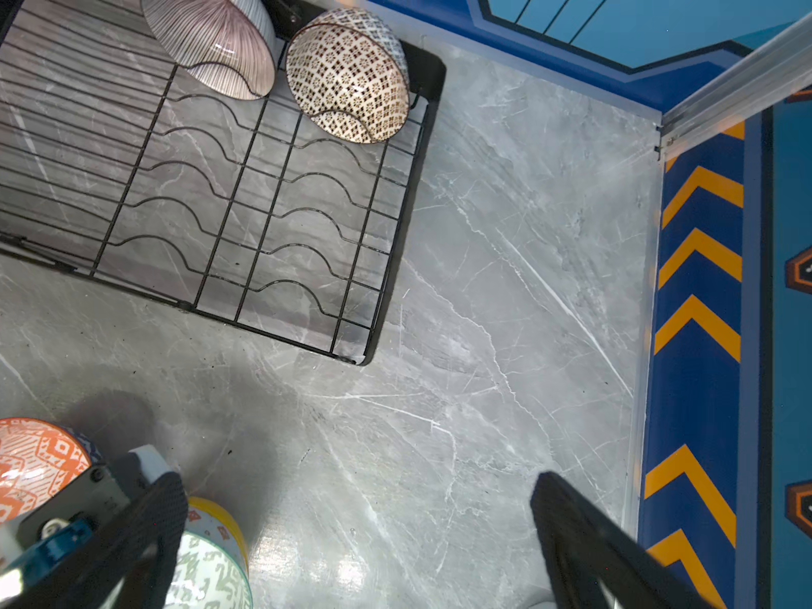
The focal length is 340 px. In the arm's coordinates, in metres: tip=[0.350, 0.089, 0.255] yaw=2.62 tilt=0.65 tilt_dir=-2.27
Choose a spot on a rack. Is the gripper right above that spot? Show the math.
Rack: pixel (433, 66)
Spot straight below the gripper: (327, 395)
Offset right in the picture ~ 0.097 m
Offset up in the picture ~ 0.293 m
Picture right, in the arm's axes = (cos(yaw), sin(yaw)) = (cos(2.62), sin(2.62)) = (-0.867, 0.498)
Picture up, in the arm's axes = (-sin(yaw), cos(yaw)) = (-0.498, -0.867)
Move = offset right * picture right + offset up * picture up = 0.097 * (-0.867, 0.498) + 0.293 * (-0.498, -0.867) = (-0.230, -0.206) m
Target = tip + move = (0.350, 0.089) + (-0.230, -0.206) = (0.120, -0.117) m
Length of the move = sqrt((-0.230)**2 + (-0.206)**2) = 0.309 m
Lined up (within 0.02 m)? 0.309 >= 0.02, so no
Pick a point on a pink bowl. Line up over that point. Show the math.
Pink bowl: pixel (215, 47)
Spot straight below the gripper: (327, 395)
Offset right in the picture ~ -0.114 m
Offset up in the picture ~ 0.317 m
Picture right, in the arm's axes = (cos(yaw), sin(yaw)) = (cos(2.62), sin(2.62)) = (-0.867, 0.498)
Picture up, in the arm's axes = (-sin(yaw), cos(yaw)) = (-0.498, -0.867)
Move = offset right * picture right + offset up * picture up = -0.114 * (-0.867, 0.498) + 0.317 * (-0.498, -0.867) = (-0.059, -0.332) m
Target = tip + move = (0.350, 0.089) + (-0.059, -0.332) = (0.291, -0.243) m
Length of the move = sqrt((-0.059)**2 + (-0.332)**2) = 0.337 m
Lined up already (within 0.02 m)? 0.337 >= 0.02, so no
